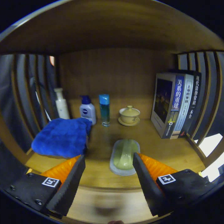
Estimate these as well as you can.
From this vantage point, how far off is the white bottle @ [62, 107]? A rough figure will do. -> 390 mm
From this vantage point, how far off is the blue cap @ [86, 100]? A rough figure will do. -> 391 mm
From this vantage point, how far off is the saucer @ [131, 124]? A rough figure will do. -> 416 mm
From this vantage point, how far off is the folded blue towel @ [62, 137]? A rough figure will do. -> 258 mm
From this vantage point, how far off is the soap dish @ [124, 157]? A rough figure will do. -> 212 mm
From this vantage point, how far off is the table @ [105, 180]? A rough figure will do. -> 188 mm
